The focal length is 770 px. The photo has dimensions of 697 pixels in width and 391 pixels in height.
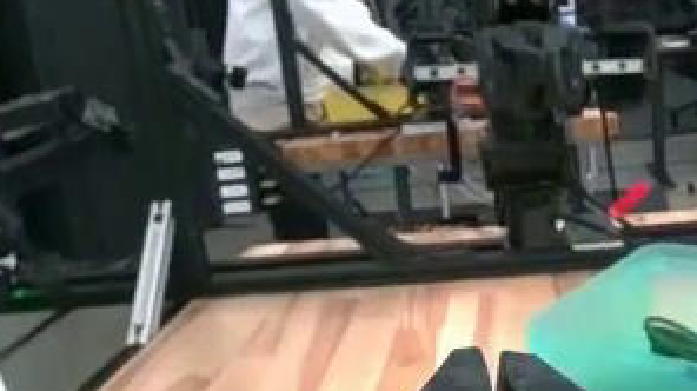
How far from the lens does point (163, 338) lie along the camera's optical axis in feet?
2.379

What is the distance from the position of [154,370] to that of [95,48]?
3493 millimetres

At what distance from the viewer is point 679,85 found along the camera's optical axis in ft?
15.726

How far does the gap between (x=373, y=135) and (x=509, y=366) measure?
178.4 centimetres

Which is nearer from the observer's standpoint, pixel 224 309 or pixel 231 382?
pixel 231 382

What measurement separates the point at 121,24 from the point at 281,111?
1357 mm

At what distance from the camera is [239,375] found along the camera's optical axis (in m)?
0.619

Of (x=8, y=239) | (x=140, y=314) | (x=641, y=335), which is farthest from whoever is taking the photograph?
(x=8, y=239)

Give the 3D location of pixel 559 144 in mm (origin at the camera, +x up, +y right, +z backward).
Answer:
(47, 197, -705)

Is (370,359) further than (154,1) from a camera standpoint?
No

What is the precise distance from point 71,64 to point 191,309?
10.789ft

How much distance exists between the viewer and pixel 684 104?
15.750 ft

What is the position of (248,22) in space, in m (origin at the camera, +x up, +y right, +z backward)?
(0.452, -0.257, -2.111)

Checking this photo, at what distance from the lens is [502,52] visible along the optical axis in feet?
1.803

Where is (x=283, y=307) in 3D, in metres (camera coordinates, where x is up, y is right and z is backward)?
(-0.112, -0.062, -0.764)

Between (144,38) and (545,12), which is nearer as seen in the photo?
(545,12)

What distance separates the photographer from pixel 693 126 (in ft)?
15.801

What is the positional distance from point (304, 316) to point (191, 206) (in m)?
0.175

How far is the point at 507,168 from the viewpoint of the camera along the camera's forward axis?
72.1 cm

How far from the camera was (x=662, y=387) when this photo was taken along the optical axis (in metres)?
0.397

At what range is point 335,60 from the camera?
6.745 ft

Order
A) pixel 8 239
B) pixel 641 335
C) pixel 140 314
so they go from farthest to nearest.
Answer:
pixel 8 239, pixel 140 314, pixel 641 335

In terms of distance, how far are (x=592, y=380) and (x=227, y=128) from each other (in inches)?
18.40
